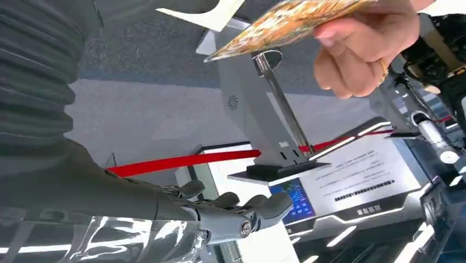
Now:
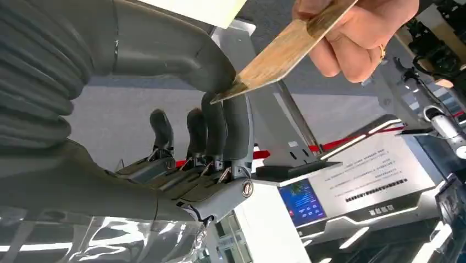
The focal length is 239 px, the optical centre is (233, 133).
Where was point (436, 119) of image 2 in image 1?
[422, 124]
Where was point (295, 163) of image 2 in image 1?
[285, 163]
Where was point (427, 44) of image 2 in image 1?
[418, 50]
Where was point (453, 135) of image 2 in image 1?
[438, 140]
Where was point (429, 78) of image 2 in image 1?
[418, 83]
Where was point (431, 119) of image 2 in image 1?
[418, 124]
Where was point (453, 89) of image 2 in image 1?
[440, 95]
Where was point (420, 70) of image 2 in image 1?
[409, 75]
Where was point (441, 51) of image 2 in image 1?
[430, 58]
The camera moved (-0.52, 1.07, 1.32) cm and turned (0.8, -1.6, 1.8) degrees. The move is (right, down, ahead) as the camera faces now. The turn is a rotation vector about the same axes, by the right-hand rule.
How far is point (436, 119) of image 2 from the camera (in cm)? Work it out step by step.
In image 1: (422, 124)
Lens distortion: small
Without the rotation = (422, 124) rotated by (-0.8, 1.6, -1.8) degrees = (433, 121)
Shift in x = 433 - 436 = -3 px, too small to triangulate
Depth ≈ 150.0 cm
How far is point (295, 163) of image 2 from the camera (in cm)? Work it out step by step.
In image 1: (285, 163)
Lens distortion: small
Without the rotation = (285, 163) rotated by (-0.8, 1.6, -1.8) degrees = (293, 165)
Shift in x = 293 - 295 = -2 px, too small to triangulate
Depth ≈ 111.3 cm
